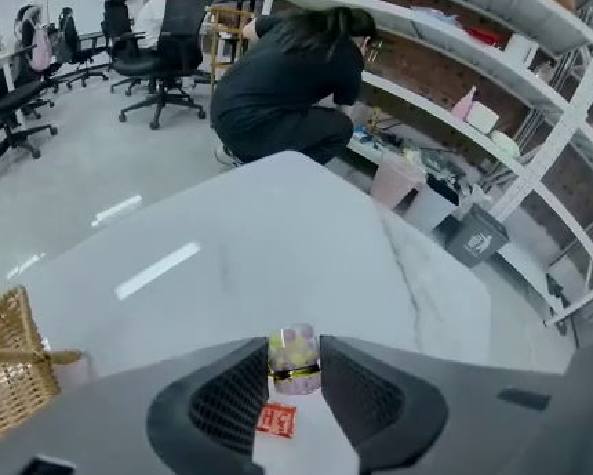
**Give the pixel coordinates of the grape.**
not visible

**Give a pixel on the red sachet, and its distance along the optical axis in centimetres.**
[276, 420], 13.1cm

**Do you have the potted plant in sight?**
no

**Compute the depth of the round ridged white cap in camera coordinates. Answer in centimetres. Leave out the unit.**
not in view

